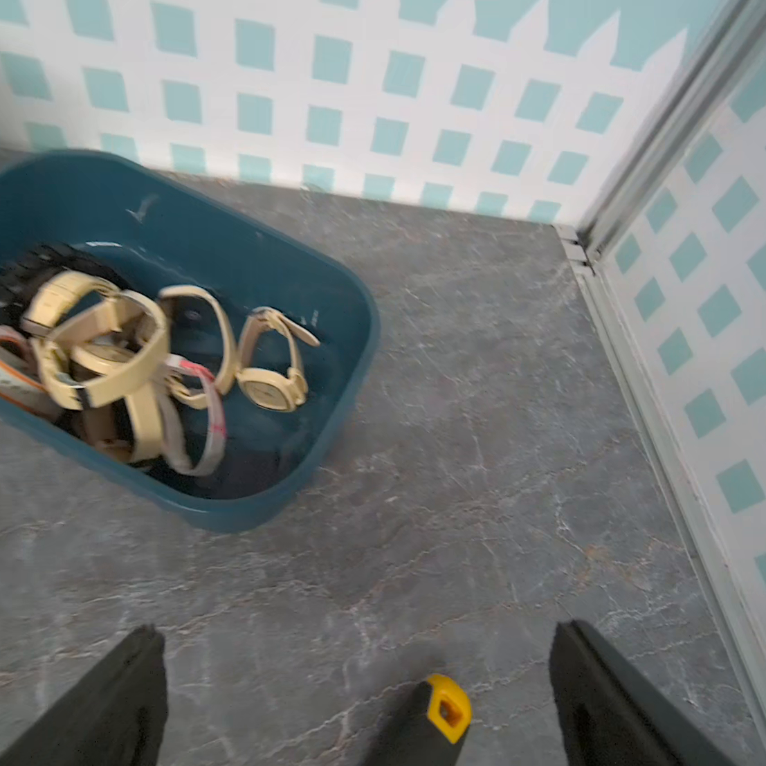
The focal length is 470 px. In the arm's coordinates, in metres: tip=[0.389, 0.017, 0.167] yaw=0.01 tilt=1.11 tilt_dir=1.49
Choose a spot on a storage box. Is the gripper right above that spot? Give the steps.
Storage box: pixel (104, 190)
Spot straight below the gripper: (299, 720)
Offset right in the picture ≈ -0.159 m
Offset up in the picture ≈ 0.275 m
Picture right, in the arm's axes = (cos(yaw), sin(yaw)) = (cos(0.01), sin(0.01)) = (1.000, 0.010)
Picture up, in the arm's axes = (-sin(yaw), cos(yaw)) = (-0.010, 1.000)
Move = offset right × picture right + offset up × picture up = -0.159 × (1.000, 0.010) + 0.275 × (-0.010, 1.000) = (-0.162, 0.273) m
New position = tip + move = (0.389, 0.017) + (-0.162, 0.273) = (0.227, 0.290) m
Distance to move = √((-0.162)² + 0.273²) = 0.317 m
Lined up (within 0.02 m)? 0.317 ≥ 0.02, so no
